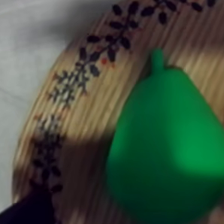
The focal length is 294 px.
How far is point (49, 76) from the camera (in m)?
0.158
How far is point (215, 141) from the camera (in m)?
0.125
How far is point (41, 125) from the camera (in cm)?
15.9
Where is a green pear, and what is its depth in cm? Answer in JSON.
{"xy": [168, 152], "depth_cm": 11.8}
